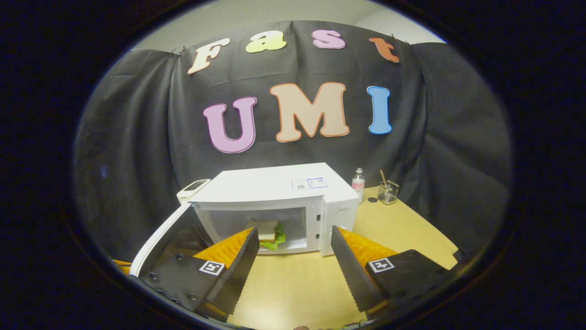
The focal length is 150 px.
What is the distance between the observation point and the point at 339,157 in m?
0.71

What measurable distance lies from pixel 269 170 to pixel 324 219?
0.28 meters

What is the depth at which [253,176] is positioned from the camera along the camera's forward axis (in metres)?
0.47

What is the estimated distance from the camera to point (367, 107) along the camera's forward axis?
0.62 metres

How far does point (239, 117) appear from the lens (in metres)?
0.64

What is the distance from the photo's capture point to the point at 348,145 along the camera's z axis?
0.69 meters

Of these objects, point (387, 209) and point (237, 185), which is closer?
point (237, 185)

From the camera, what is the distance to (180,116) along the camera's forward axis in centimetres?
59.6

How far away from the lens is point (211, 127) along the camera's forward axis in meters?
0.65

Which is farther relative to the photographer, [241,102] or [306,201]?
[241,102]

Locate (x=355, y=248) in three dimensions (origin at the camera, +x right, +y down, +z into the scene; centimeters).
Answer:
(5.1, 7.3, 9.6)

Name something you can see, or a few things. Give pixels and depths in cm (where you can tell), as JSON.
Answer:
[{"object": "wooden table", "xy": [293, 284]}, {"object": "sandwich", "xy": [268, 231], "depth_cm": 39.5}]

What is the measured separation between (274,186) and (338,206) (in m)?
0.17

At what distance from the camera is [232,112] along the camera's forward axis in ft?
2.06

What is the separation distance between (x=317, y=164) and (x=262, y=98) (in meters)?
0.43

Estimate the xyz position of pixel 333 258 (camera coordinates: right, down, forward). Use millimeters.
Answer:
(123, 309, 362)

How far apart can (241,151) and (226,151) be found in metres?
0.08
